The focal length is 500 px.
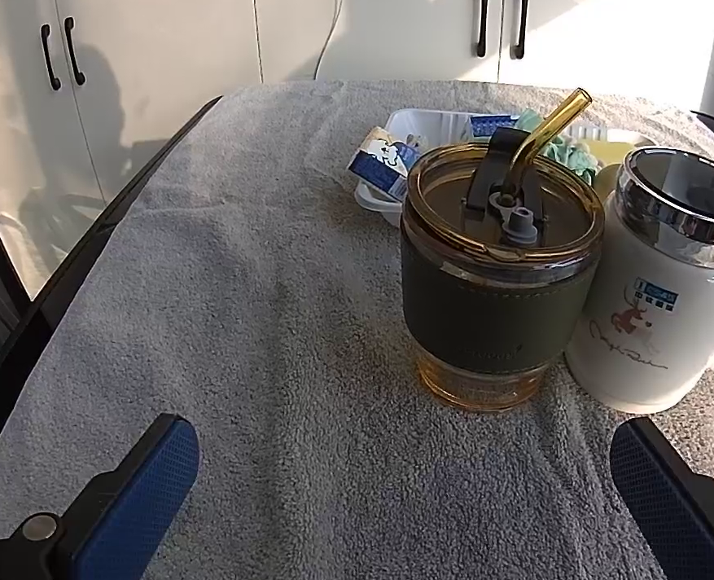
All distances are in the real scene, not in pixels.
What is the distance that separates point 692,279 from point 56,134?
105.0cm

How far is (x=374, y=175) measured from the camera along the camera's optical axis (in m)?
0.36

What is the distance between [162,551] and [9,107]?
39.71 inches

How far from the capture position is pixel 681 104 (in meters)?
0.70

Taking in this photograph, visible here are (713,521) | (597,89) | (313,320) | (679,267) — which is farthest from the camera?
(597,89)

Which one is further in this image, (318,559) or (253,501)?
(253,501)

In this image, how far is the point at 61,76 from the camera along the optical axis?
0.77 metres

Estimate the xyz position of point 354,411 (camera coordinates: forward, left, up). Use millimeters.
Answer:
(252, 2, -62)

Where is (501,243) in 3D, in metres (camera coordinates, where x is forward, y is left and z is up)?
(0.187, -0.056, 0.018)

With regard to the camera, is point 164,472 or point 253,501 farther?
point 253,501

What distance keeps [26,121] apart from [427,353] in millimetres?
1007

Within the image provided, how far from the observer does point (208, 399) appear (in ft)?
0.86

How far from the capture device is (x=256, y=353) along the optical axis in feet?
0.94

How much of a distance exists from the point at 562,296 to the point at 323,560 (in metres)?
0.15

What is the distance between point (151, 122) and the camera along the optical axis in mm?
825

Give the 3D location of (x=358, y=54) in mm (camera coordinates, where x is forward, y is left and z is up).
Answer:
(729, 3, 368)

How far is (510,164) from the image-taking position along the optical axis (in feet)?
0.72

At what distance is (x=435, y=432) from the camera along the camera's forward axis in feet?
0.79

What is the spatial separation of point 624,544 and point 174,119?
88.4 cm

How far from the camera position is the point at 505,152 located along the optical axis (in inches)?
8.78

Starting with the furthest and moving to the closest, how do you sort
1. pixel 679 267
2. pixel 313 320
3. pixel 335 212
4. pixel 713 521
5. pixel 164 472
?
pixel 335 212
pixel 313 320
pixel 679 267
pixel 164 472
pixel 713 521

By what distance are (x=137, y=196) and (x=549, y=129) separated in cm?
39.8

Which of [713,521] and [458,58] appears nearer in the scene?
[713,521]
